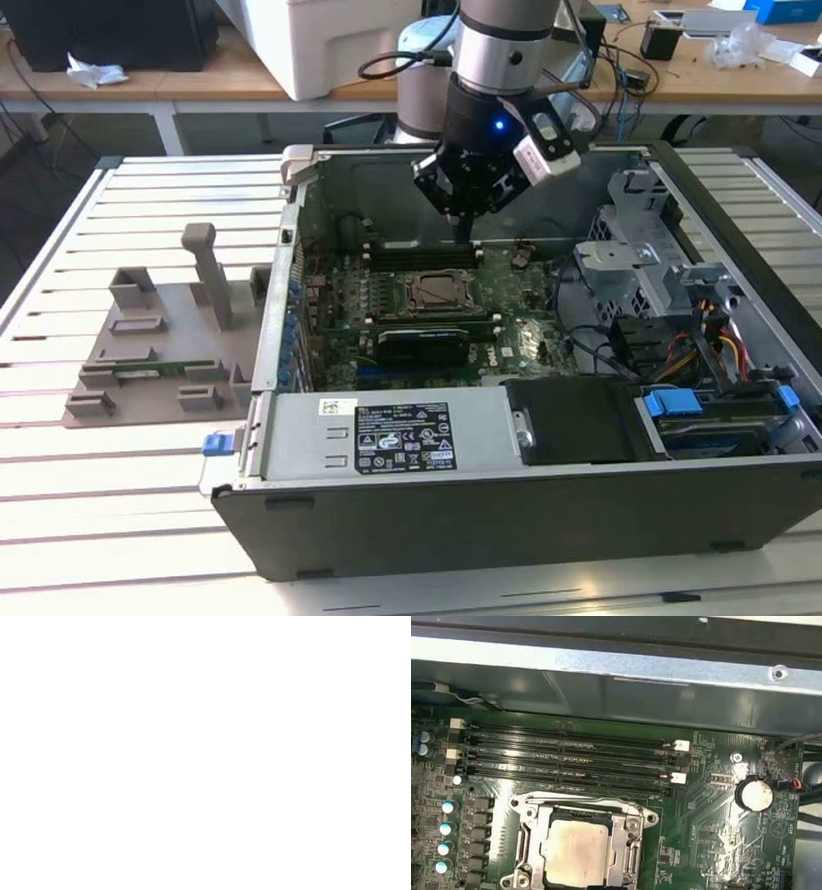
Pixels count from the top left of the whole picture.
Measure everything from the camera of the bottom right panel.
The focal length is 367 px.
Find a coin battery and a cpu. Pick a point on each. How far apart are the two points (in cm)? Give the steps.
Coin battery: at (752, 794), depth ≈ 24.1 cm
Cpu: at (573, 851), depth ≈ 24.6 cm
Gap in the image plane ≈ 12.5 cm
Depth gap = 24.6 - 24.1 = 0.5 cm
Total distance = √(gap in the image plane² + depth gap²) = √(12.5² + 0.5²) = 12.5 cm
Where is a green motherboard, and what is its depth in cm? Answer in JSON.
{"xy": [713, 842], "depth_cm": 24.8}
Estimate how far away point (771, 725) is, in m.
0.21
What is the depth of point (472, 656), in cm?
10.6
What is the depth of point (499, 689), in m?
0.21
